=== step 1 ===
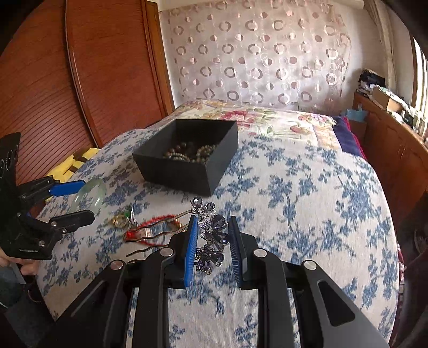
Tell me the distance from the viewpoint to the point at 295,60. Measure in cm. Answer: That's 133.5 centimeters.
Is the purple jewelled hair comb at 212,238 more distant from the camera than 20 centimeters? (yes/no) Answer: no
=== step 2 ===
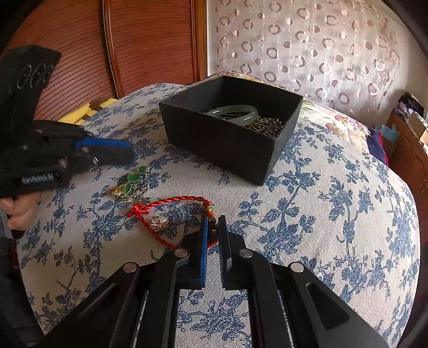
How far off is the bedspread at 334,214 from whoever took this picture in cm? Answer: The camera is 12.7 centimeters from the bedspread at 334,214.
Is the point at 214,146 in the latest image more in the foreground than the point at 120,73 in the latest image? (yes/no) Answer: yes
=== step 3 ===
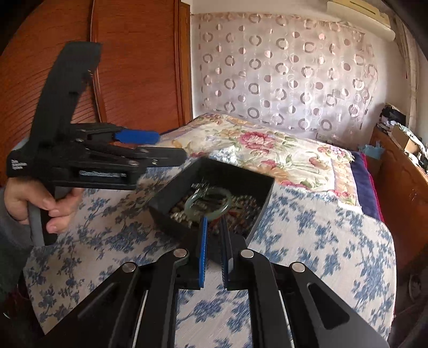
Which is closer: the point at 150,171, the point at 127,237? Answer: It looks like the point at 127,237 is nearer.
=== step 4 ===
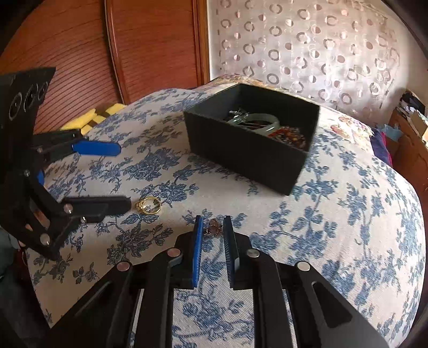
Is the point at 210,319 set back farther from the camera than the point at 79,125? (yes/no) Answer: no
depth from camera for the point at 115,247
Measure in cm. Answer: 12.4 centimeters.
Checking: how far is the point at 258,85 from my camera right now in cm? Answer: Around 114.4 centimeters.
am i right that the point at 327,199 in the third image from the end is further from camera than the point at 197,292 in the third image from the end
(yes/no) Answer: yes
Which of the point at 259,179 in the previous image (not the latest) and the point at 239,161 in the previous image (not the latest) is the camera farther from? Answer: The point at 239,161 in the previous image (not the latest) sits farther back.
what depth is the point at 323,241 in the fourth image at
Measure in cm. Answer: Roughly 11.7 centimeters from the viewpoint.
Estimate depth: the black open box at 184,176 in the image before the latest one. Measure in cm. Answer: Roughly 24.8 centimeters from the viewpoint.
